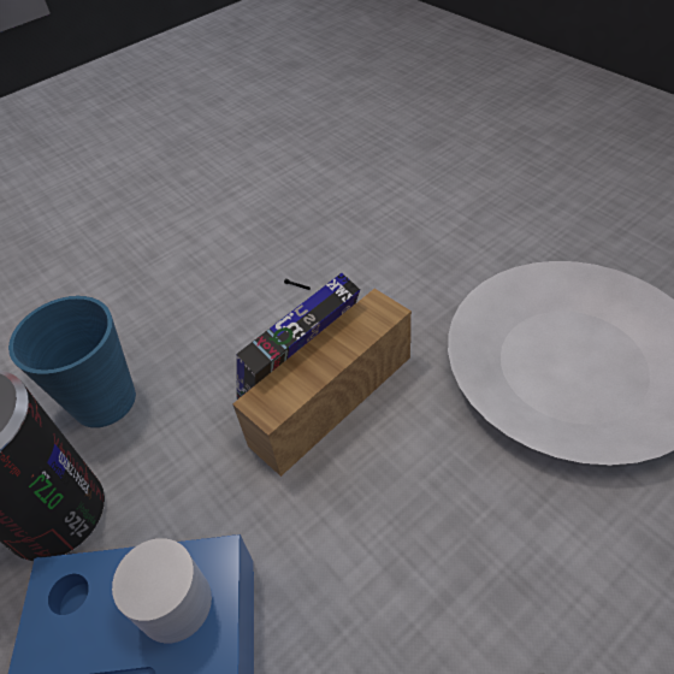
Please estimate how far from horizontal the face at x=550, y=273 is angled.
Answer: Around 25 degrees
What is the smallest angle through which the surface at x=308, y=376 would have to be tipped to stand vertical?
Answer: Around 90 degrees
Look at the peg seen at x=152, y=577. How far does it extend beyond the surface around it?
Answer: Around 0.039 m
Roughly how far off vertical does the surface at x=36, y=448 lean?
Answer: Around 0 degrees
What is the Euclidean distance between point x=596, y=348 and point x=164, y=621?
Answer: Around 0.349 m
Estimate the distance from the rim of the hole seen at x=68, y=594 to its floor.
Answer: Around 0.016 m
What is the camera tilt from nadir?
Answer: Around 40 degrees
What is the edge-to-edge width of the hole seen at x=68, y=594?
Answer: Around 0.022 m
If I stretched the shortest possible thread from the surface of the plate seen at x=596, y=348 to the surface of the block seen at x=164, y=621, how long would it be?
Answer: Around 0.174 m
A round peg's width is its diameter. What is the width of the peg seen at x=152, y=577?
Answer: Around 0.039 m
